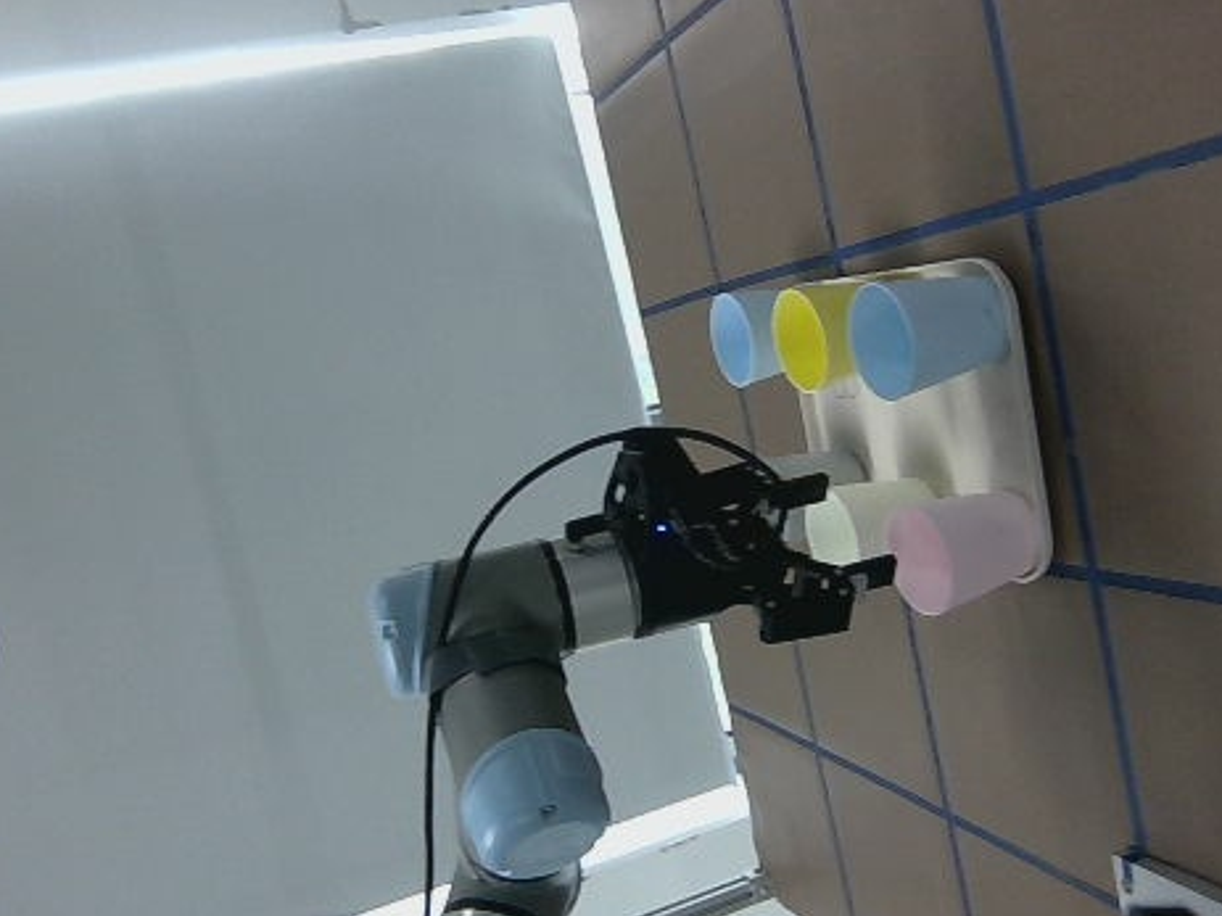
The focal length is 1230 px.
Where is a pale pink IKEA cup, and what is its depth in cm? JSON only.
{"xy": [964, 545], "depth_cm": 78.4}
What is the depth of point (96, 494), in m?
2.06
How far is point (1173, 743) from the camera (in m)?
0.75
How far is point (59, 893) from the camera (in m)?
2.00
